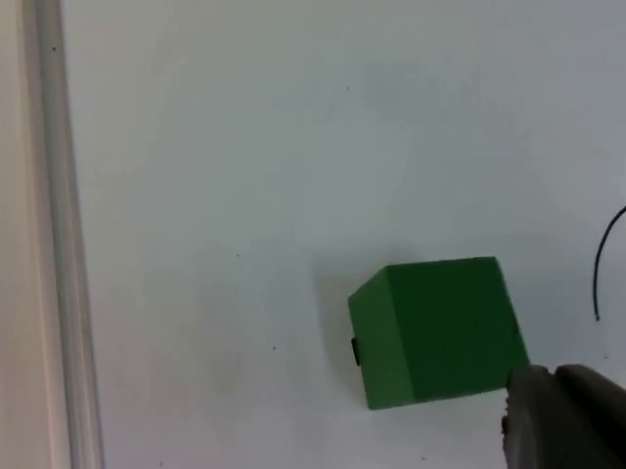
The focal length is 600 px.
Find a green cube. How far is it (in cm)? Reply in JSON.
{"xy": [437, 336], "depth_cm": 22.5}
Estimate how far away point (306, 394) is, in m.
0.259
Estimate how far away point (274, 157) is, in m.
0.302
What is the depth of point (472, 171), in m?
0.328
